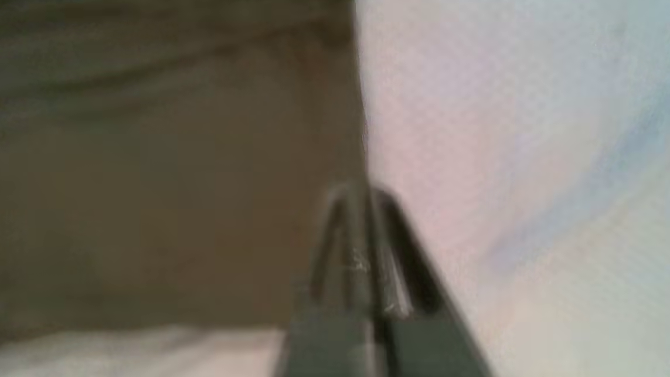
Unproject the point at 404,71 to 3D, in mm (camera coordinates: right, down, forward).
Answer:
(40, -68, 221)

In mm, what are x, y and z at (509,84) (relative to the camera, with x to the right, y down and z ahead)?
(102, -61, 222)

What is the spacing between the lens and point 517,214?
250 mm

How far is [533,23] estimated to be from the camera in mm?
211

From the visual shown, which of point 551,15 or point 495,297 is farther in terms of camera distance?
point 495,297

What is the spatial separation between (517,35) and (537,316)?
0.198 m

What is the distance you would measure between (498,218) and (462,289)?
5.9 cm

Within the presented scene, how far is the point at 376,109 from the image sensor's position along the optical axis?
22.9cm

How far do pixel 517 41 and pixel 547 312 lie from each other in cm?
19.3

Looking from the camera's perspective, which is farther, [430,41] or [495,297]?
[495,297]

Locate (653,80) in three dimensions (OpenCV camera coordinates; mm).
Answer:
(183, -62, 218)

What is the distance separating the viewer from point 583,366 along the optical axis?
0.970ft

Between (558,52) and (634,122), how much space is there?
0.065 meters

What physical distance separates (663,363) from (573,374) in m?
0.064

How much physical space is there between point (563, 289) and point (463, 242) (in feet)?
0.271

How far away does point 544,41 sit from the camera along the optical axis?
0.214 m

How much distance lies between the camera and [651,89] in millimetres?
220

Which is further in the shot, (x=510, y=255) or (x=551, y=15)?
(x=510, y=255)

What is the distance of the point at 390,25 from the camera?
0.698ft

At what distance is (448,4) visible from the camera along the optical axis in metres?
0.208

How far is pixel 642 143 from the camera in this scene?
0.230m
